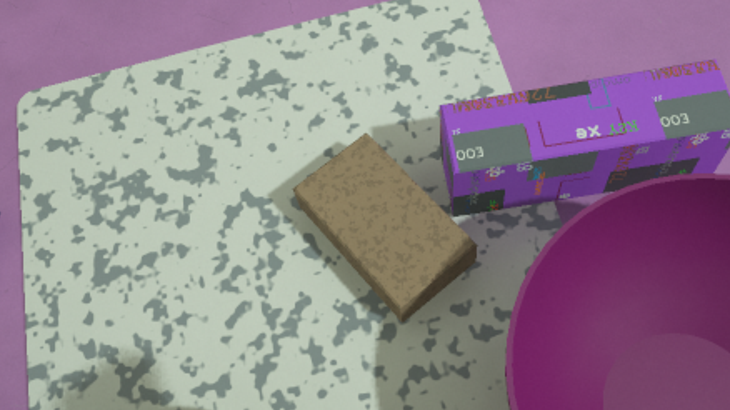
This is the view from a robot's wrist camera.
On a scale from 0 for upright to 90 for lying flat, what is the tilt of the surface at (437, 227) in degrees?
90
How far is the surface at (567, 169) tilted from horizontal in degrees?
90
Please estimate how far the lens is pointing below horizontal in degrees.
64
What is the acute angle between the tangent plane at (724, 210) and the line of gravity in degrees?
16
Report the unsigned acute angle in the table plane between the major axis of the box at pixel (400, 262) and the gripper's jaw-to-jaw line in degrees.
51
